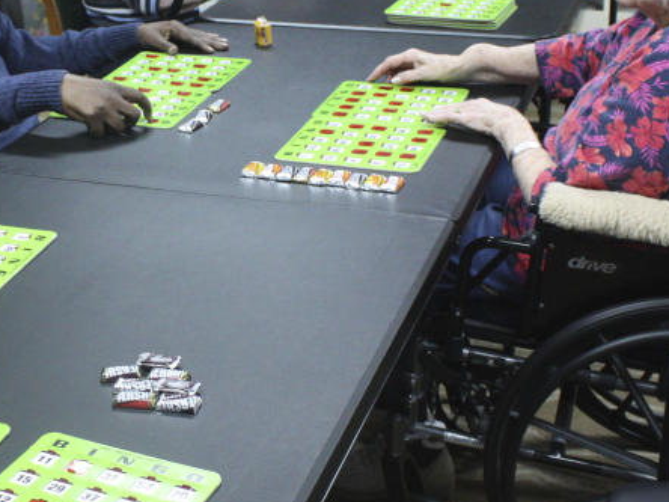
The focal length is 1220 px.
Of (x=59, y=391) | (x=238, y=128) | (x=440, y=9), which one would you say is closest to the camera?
(x=59, y=391)

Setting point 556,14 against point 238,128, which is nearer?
point 238,128

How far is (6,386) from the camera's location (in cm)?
150

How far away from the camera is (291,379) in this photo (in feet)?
5.01

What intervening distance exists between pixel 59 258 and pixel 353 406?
58 cm

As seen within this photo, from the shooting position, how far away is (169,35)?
275 centimetres

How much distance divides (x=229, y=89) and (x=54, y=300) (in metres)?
0.93

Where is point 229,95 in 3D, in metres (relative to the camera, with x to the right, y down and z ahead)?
(-0.21, -0.32, 2.48)

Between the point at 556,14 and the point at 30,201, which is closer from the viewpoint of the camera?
the point at 30,201

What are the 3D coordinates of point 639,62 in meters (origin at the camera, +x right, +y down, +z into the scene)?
(0.49, -0.31, 2.05)

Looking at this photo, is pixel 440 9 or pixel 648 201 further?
pixel 440 9

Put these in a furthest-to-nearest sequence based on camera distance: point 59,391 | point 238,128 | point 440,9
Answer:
point 440,9
point 238,128
point 59,391

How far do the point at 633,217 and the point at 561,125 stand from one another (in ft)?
1.10

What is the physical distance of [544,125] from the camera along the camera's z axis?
3.34 metres

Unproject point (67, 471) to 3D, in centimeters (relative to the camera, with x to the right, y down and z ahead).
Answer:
(-30, 25, 135)

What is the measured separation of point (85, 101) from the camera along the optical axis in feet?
7.32

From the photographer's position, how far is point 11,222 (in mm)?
1936

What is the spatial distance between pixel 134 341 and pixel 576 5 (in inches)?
72.7

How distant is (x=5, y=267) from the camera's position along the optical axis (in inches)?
70.2

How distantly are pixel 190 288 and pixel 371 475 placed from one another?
2.86 ft

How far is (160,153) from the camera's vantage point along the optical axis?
2.20 m

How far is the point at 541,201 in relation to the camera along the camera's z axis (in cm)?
202

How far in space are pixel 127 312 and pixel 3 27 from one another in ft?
4.36
